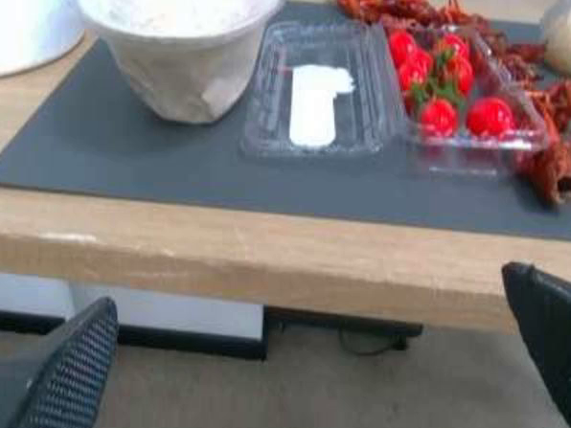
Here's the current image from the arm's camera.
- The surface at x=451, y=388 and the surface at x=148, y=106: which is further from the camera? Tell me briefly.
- The surface at x=451, y=388.
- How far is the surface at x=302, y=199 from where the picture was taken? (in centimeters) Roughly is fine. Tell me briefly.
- Close to 32cm.
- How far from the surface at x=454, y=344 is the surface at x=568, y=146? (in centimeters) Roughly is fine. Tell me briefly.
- ~114cm
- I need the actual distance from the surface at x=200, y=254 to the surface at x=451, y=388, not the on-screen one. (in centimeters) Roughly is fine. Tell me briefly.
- Around 116cm, point to point.
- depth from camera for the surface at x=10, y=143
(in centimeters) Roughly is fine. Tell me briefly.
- Estimated at 34cm.
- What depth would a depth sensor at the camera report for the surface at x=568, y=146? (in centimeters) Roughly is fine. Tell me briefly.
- 32cm, roughly.
